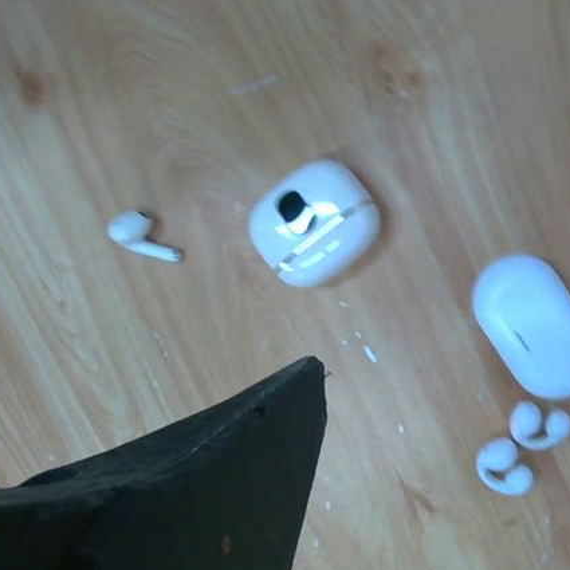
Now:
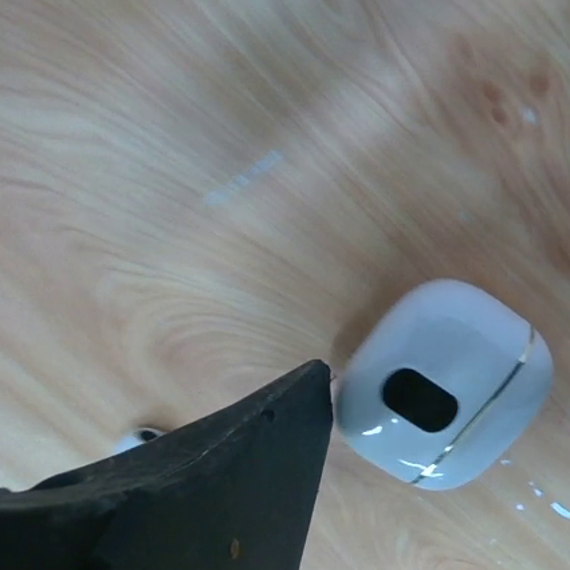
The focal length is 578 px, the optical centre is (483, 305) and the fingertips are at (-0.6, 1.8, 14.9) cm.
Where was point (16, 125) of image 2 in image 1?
[153, 28]
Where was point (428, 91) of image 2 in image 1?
[357, 67]
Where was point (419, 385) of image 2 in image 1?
[298, 202]
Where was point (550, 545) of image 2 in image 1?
[358, 383]
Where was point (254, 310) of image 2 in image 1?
[231, 158]
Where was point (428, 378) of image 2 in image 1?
[303, 199]
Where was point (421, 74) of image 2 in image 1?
[356, 57]
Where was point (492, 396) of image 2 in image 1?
[334, 223]
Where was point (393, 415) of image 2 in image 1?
[278, 216]
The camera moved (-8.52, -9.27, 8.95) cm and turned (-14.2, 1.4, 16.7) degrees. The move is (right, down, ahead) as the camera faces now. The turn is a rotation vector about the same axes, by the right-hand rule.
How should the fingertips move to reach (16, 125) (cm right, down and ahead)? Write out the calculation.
Same point in image 1: (153, 28)
Lens distortion: small
With the camera's turn undone = (153, 28) rotated by (14.2, -1.4, -16.7) degrees = (-16, -44)
Disparity in y = -44 − 125 = -169 px
Pixels from centre = -44 − 305 = -349 px
Depth = (focal length × move down − pixels from centre × move ahead) / disparity = (578 × (-9.27) − (-349) × 8.95) / (-169) = (-5358.06 − (-3123.55)) / (-169) = -2234.51 / (-169) = 13.2 cm
Right of the camera ≈ -10.8 cm
Down from the camera ≈ -4.2 cm
From the fingertips = (right, down, depth) − fingertips = (-10.8, -4.2, 13.2) − (-0.6, 1.8, 14.9) = (-10.2, -6.0, -1.7) cm
Between the fingers? no
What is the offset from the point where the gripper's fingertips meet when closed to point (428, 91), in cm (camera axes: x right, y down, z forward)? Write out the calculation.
Same point in image 1: (357, 67)
Lens distortion: small
With the camera's turn undone = (357, 67) rotated by (14.2, -1.4, -16.7) degrees = (228, -65)
Disparity in x = 228 − 428 = -200 px
Pixels from centre = 228 − 483 = -255 px
Depth = (focal length × move right − pixels from centre × move ahead) / disparity = (578 × (-8.52) − (-255) × 8.95) / (-200) = (-4924.56 − (-2282.25)) / (-200) = -2642.31 / (-200) = 13.2 cm
Right of the camera = (x − centre x) × depth / focal length = (428 − 483) × 13.2 / 578 = -1.3 cm
Down from the camera = (y − centre y) × depth / focal length = (91 − 305) × 13.2 / 578 = -4.9 cm
From the fingertips = (right, down, depth) − fingertips = (-1.3, -4.9, 13.2) − (-0.6, 1.8, 14.9) = (-0.7, -6.7, -1.7) cm
Between the fingers? no
